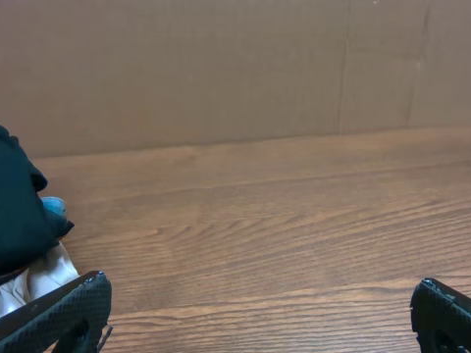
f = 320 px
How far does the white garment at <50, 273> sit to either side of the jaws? Left: 19.4 cm
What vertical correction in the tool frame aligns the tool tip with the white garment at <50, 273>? Down: 13.2 cm
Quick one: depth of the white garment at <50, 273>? Roughly 28.6 cm
